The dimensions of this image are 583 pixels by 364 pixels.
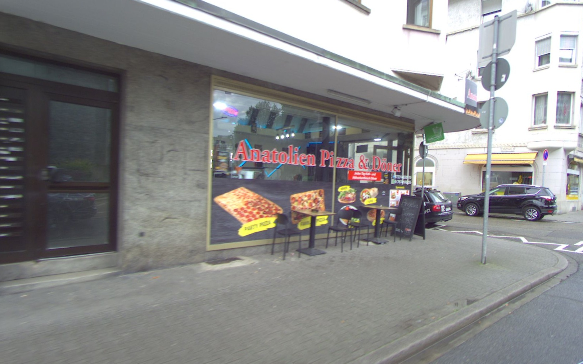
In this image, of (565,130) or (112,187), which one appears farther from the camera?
(565,130)

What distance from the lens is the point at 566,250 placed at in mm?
8886

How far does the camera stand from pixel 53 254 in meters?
4.61

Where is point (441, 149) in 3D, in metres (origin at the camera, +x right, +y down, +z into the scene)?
(10.50, -2.17, 24.86)

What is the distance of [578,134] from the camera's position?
19209mm

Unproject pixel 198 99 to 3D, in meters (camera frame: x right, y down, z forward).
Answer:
(-1.40, -1.20, 5.48)

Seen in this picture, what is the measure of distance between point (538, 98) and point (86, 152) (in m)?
23.4

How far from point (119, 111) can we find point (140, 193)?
1.16 metres

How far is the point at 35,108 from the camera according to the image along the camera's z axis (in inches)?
176

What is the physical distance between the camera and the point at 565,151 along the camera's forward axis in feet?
63.3

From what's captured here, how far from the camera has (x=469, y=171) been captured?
2275 cm

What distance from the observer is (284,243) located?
660 cm

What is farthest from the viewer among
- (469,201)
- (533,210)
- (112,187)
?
(469,201)

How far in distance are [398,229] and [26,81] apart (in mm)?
7581

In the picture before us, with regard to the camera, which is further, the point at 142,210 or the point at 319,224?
the point at 319,224

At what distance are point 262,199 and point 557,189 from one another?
66.2 ft

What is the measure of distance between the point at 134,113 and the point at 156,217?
4.67 ft

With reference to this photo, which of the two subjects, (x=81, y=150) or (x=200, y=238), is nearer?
(x=81, y=150)

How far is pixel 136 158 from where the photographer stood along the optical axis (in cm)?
495

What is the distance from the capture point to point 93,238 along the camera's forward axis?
559 cm

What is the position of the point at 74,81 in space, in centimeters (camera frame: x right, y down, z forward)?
(-283, -127, 476)

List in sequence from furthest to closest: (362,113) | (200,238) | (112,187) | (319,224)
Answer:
(362,113), (319,224), (200,238), (112,187)

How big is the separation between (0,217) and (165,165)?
1.96 meters
